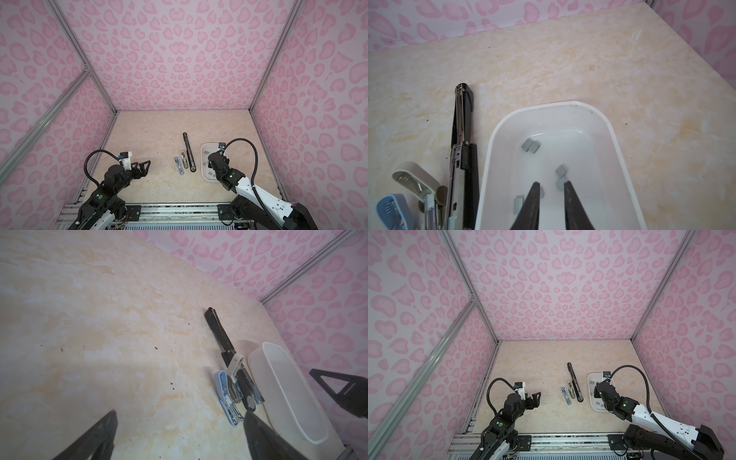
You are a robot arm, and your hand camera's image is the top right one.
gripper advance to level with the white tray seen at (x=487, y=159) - 6.2 cm.
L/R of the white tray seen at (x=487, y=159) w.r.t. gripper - Left.
